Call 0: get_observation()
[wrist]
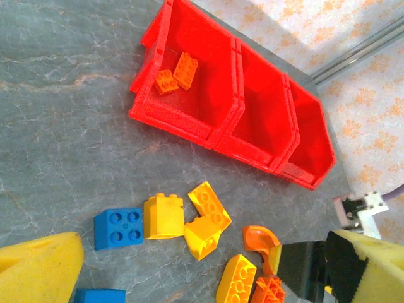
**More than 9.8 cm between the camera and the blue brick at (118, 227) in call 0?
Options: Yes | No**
Yes

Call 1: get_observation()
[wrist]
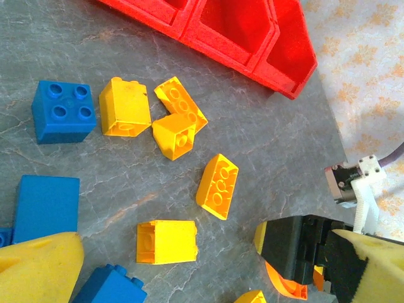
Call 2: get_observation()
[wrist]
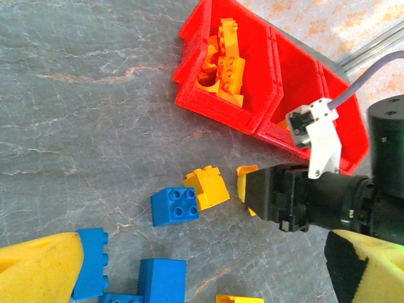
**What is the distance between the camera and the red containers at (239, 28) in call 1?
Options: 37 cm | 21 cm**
37 cm

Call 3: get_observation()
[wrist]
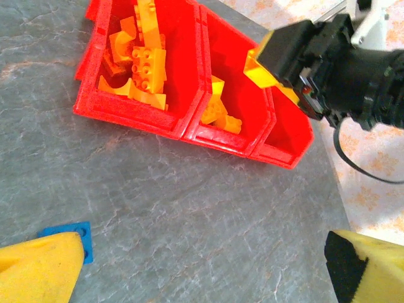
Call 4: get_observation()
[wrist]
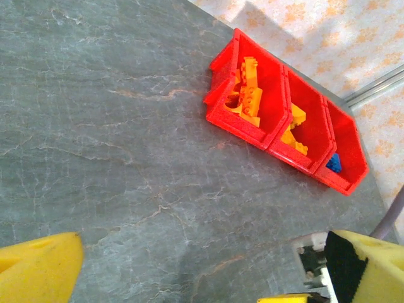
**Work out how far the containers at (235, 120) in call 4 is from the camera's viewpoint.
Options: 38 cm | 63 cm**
38 cm

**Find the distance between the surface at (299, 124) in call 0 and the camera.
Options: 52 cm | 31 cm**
52 cm

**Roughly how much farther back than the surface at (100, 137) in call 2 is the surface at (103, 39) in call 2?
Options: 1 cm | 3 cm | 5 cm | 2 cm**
5 cm

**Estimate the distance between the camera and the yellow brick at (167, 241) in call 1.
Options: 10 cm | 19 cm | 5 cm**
19 cm

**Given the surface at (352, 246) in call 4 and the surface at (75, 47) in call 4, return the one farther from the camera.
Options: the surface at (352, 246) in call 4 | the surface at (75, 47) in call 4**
the surface at (75, 47) in call 4

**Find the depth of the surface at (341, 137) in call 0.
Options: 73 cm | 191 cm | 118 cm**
73 cm

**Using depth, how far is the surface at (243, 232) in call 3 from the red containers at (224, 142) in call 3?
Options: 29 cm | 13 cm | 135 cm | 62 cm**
13 cm

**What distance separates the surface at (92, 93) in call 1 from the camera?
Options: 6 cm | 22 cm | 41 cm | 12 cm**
22 cm

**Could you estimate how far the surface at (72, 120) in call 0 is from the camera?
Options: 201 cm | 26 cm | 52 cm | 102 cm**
26 cm

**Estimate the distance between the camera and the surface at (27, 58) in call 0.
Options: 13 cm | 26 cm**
26 cm

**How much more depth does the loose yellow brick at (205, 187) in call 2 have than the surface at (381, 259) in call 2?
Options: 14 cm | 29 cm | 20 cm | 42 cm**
20 cm

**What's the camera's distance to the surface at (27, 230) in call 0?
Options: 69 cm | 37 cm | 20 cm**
20 cm

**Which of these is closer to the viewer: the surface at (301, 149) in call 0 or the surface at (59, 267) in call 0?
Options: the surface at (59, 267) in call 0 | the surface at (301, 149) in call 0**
the surface at (59, 267) in call 0

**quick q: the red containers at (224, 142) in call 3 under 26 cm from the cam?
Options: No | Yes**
No

